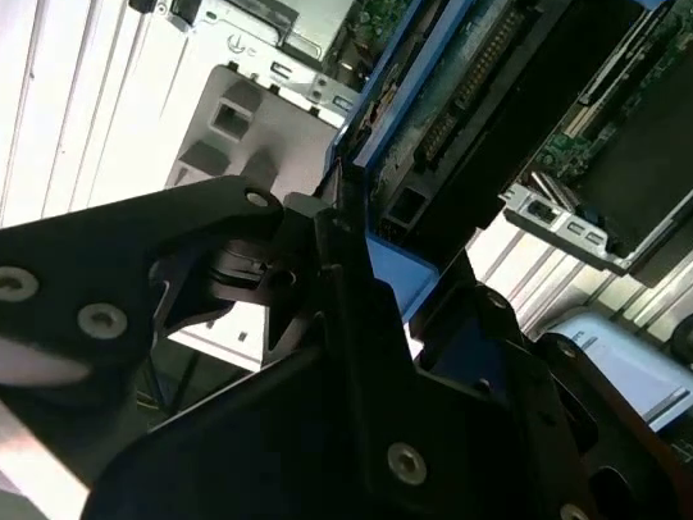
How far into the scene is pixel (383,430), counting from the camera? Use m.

0.070

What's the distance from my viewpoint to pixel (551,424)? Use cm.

8.7

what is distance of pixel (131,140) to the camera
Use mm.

480

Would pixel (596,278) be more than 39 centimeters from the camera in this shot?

yes

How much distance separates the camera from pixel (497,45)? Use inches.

4.5

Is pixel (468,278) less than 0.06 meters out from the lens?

no

